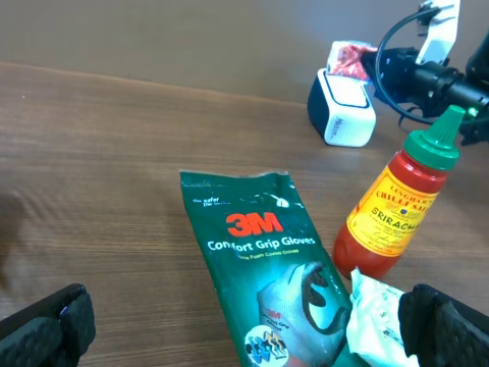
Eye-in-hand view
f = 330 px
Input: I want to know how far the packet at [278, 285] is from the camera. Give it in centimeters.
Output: 28.2 centimeters.
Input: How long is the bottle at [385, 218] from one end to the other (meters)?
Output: 0.183 meters.
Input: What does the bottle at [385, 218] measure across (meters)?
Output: 0.048 meters.
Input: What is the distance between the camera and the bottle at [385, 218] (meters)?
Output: 0.295 meters.
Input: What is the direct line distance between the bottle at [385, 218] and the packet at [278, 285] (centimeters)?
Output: 11.2 centimeters.
